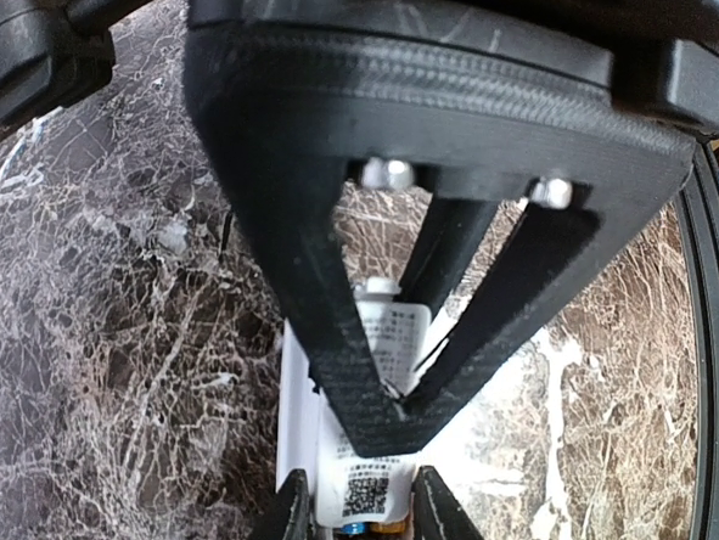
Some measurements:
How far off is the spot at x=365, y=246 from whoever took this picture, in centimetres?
about 14.5 cm
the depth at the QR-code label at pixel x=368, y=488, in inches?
about 3.5 in
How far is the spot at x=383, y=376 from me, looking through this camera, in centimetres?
about 8.5 cm
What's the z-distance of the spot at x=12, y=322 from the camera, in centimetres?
about 10.7 cm
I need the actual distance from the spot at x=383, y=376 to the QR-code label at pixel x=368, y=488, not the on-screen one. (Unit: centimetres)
about 2.9 cm
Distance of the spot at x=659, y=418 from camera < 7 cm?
no
